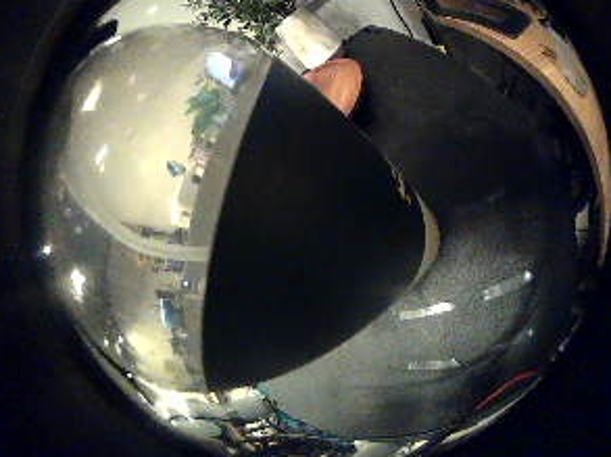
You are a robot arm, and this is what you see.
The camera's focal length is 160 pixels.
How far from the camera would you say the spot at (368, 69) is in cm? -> The camera is 17.1 centimetres from the spot at (368, 69).
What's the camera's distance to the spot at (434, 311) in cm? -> The spot at (434, 311) sits about 10.5 centimetres away.
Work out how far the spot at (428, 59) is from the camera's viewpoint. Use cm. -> Around 8.9 centimetres.
